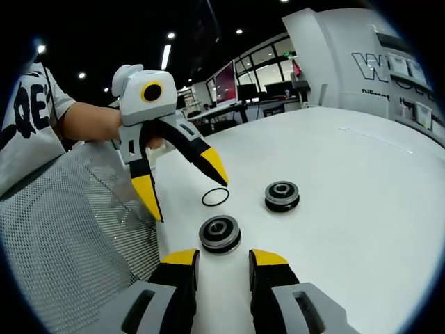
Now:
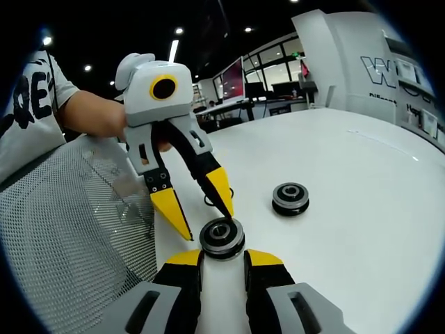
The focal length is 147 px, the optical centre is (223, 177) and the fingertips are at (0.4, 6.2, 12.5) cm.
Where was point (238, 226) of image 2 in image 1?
[234, 222]
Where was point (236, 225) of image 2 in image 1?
[231, 222]
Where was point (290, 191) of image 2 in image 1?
[281, 188]
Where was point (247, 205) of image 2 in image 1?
[242, 204]
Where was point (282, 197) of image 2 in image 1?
[274, 194]
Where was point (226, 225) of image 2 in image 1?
[223, 222]
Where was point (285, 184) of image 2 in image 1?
[276, 183]
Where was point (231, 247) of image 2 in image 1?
[228, 242]
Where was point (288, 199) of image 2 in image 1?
[279, 196]
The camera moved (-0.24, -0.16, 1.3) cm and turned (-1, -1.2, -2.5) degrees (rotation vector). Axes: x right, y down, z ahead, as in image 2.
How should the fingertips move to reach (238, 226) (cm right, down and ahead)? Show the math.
Same point in image 1: (234, 222)
Lens distortion: small
Corrected for the turn = (234, 222) rotated by (1, 1.2, 2.5) degrees = (235, 220)
Shift in y = 220 − 226 = -6 px, too small to triangulate
Estimated depth ≈ 13.1 cm
Right of the camera ≈ 1.4 cm
Down from the camera ≈ 4.6 cm
From the fingertips = (right, down, depth) − fingertips = (1.4, 4.6, 13.1) − (0.4, 6.2, 12.5) = (1.0, -1.6, 0.6) cm
Would the fingertips close on that exact spot? maybe
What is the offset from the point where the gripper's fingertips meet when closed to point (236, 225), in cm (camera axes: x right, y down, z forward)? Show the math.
Same point in image 1: (231, 222)
Lens distortion: small
Corrected for the turn = (231, 222) rotated by (1, 1.2, 2.5) degrees = (232, 220)
Shift in y = 220 − 225 = -5 px, too small to triangulate
Estimated depth ≈ 13.2 cm
Right of the camera ≈ 1.1 cm
Down from the camera ≈ 4.5 cm
From the fingertips = (right, down, depth) − fingertips = (1.1, 4.5, 13.2) − (0.4, 6.2, 12.5) = (0.7, -1.7, 0.7) cm
Would the fingertips close on that exact spot? maybe
